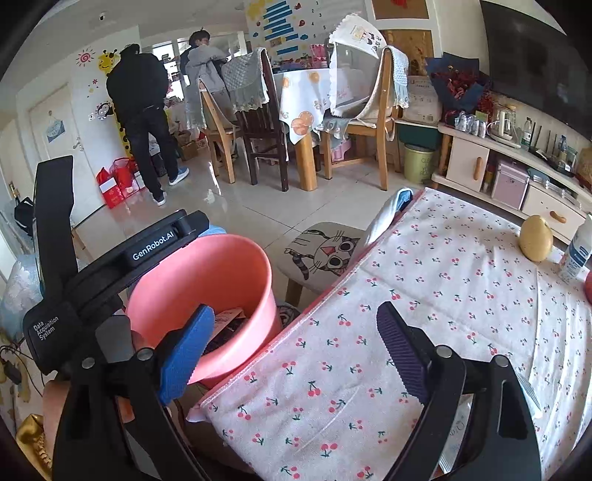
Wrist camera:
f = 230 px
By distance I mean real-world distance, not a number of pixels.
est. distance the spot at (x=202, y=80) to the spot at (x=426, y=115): 1539 mm.
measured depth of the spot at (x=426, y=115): 1114 mm.
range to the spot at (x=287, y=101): 1041 mm.
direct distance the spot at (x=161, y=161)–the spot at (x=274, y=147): 1785 mm.
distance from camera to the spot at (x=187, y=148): 2710 mm.
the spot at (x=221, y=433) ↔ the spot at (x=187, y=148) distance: 3315 mm.
